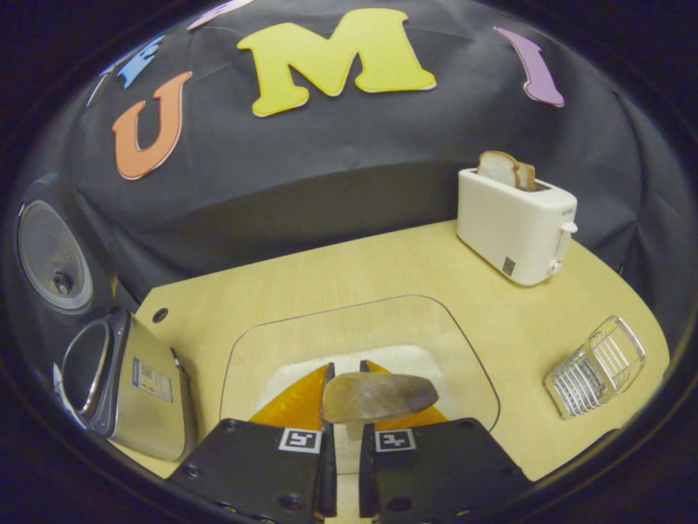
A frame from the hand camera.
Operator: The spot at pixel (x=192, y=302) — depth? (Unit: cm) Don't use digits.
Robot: forty-eight centimetres
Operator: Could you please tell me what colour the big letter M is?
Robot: It is yellow.
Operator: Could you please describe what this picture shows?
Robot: A wide-angle view shows a black gripper with orange fingers holding a brownish, rounded object above a light wooden table with several household items, in front of a dark cloth backdrop decorated with colourful letters.
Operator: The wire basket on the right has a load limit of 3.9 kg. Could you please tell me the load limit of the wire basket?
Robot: It is 3.9 kg.
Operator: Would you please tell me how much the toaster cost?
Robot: I'm sorry, but I can't tell the toaster's price from the photo.
